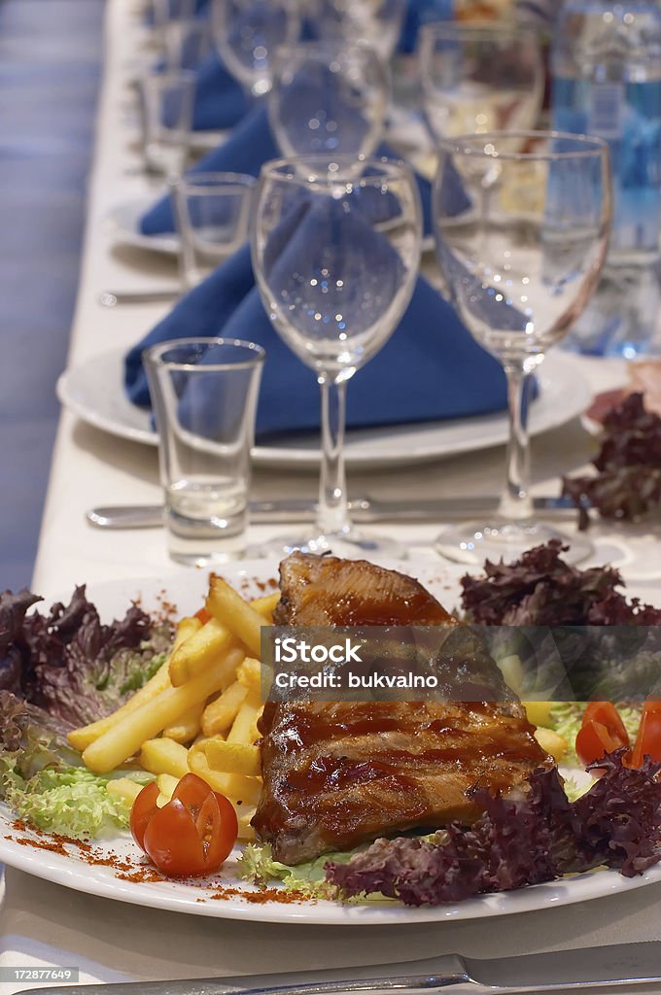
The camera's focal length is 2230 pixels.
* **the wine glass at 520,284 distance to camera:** 95.5 cm
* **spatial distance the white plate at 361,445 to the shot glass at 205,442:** 11.5 cm
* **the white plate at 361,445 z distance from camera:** 105.2 cm
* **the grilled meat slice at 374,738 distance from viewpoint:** 74.2 cm
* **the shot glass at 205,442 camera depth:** 95.9 cm
